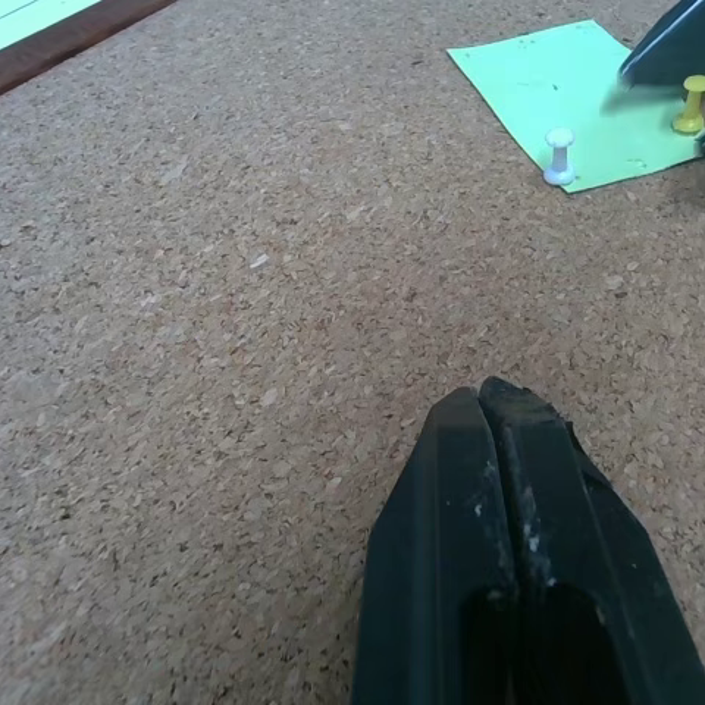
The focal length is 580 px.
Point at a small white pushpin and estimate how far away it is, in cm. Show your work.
Location: (560, 138)
Edge pixels: (558, 128), (558, 184)
Apparent span = 184 - 128 = 56 px
True span ≈ 1.4 cm
Distance from the camera = focal length · true span / apparent span = 580 · 1.4 / 56 = 14.5 cm
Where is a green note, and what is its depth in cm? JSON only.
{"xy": [547, 80], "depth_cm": 17.4}
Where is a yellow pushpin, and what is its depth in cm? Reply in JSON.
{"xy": [691, 124], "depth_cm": 15.5}
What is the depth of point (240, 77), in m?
0.174
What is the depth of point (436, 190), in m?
0.143
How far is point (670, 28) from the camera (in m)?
0.148
